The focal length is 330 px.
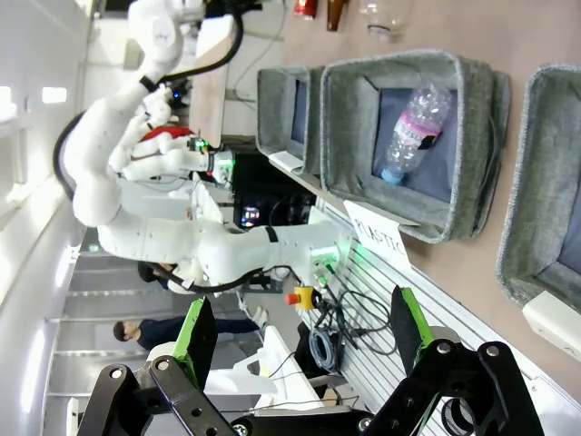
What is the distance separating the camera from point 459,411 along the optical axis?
0.464 meters

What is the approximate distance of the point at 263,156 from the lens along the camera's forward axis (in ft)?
6.332

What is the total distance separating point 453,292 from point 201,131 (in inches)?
78.63

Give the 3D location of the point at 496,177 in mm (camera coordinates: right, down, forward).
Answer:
(256, -58, 355)

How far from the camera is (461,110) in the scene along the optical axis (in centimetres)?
29.2

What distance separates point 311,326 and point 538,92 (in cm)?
100.2

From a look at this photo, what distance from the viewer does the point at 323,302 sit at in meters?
0.983

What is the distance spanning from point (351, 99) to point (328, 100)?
0.161 ft

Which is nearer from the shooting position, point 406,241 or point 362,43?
point 406,241

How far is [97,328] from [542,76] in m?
4.131

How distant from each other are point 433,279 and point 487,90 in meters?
0.284

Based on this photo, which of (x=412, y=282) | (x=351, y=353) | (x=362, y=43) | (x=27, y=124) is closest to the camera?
(x=362, y=43)

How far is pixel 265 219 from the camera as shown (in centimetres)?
270.5

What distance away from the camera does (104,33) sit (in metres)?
4.229

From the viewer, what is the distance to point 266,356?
1.146m

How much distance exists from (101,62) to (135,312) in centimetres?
403.3

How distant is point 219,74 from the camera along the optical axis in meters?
1.718

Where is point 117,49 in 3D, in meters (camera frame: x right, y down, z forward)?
(-2.872, -2.898, 4.426)

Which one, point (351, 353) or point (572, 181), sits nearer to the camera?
point (572, 181)

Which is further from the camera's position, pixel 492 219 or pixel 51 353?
pixel 51 353

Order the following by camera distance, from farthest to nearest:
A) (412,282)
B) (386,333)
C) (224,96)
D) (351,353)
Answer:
(224,96) > (351,353) > (386,333) > (412,282)

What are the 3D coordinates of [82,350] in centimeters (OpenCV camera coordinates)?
(-229.7, 138.3, 295.5)

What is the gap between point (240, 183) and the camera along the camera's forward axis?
195.8cm
